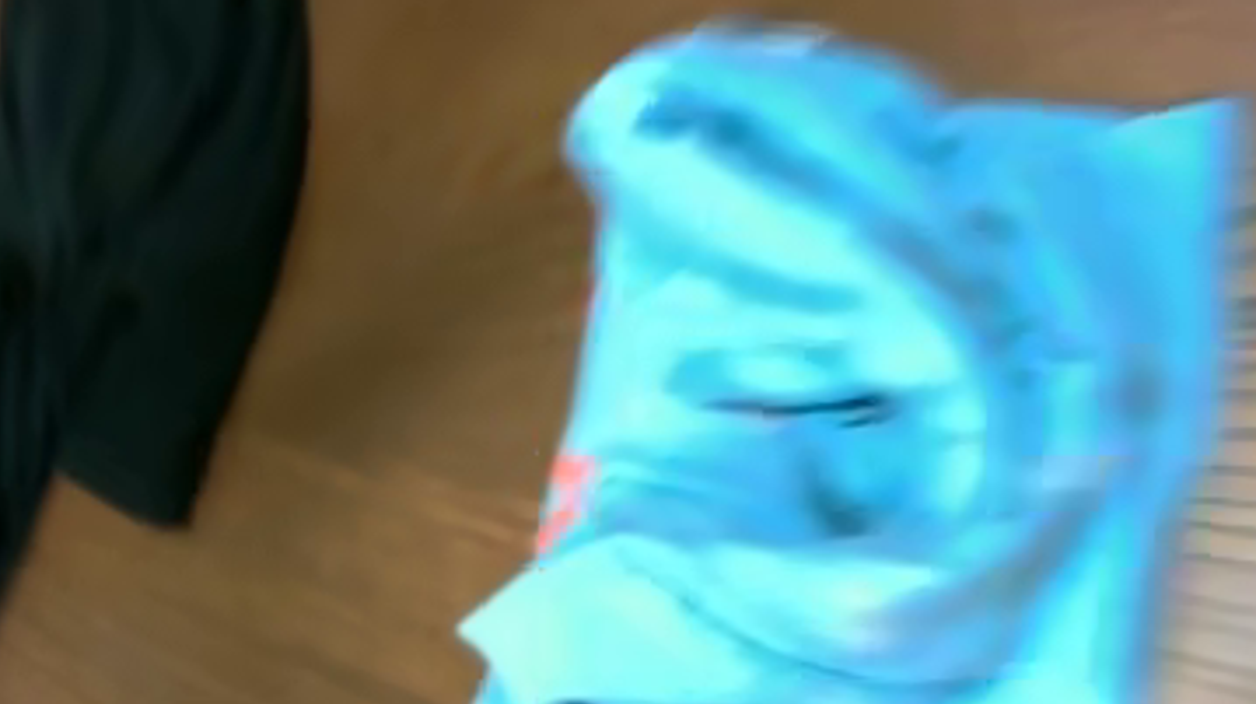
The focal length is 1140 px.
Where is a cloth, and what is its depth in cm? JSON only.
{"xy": [816, 642], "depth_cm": 23.5}
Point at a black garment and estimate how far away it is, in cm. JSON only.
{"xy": [96, 225], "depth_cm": 52.0}
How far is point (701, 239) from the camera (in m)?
0.268
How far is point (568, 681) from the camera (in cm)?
25.8
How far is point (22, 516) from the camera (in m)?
0.535
